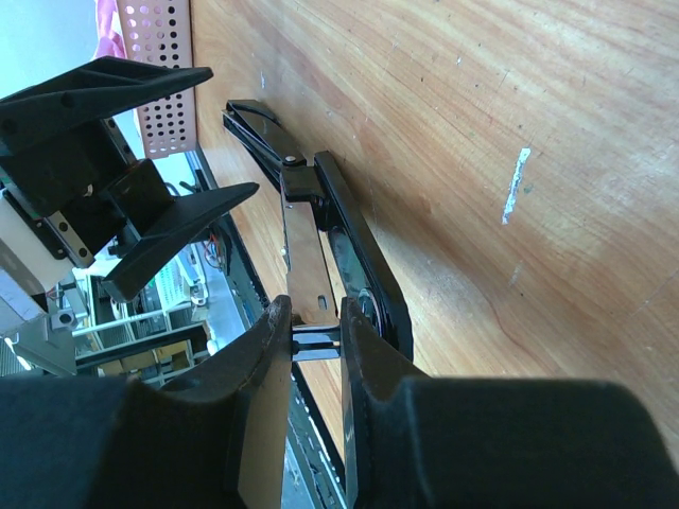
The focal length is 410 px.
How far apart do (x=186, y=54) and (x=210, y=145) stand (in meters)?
0.12

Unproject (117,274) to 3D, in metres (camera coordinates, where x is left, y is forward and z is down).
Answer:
(0.139, 0.259, 0.014)

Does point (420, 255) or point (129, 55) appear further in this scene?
point (129, 55)

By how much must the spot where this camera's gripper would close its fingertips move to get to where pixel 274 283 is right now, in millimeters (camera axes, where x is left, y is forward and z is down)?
(57, 275, 13)

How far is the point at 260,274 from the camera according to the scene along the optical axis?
0.47m

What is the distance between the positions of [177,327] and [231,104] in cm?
419.8

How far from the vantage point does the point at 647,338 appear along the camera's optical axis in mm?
105

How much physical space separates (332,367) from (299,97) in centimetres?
19.8

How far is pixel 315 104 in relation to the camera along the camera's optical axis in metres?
0.25

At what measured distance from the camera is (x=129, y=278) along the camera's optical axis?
0.27 metres

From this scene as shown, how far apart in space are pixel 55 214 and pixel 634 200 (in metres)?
0.28

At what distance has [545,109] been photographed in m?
0.12

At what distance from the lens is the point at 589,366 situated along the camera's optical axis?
121 millimetres

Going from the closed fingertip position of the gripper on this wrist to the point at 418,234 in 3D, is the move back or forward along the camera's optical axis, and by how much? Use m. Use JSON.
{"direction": "forward", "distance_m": 0.034}

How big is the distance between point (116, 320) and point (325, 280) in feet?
14.55

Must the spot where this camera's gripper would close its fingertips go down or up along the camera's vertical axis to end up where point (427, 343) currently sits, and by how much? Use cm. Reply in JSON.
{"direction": "down", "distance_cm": 2.4}

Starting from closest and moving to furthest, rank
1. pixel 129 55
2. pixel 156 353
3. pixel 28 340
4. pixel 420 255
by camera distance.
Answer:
pixel 420 255, pixel 129 55, pixel 28 340, pixel 156 353

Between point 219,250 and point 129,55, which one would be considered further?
point 219,250

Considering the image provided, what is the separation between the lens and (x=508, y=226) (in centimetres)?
13.7

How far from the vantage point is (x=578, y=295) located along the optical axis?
0.12 metres

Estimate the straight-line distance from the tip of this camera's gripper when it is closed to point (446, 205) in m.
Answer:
0.06

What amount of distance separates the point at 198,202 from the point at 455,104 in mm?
219

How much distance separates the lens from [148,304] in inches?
158.65

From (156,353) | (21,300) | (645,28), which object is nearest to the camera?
(645,28)

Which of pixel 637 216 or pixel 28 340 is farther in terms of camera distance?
pixel 28 340

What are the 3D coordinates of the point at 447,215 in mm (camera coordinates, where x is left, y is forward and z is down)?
(-44, 164, -14)

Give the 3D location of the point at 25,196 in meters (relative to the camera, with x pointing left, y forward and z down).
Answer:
(0.169, 0.223, -0.030)
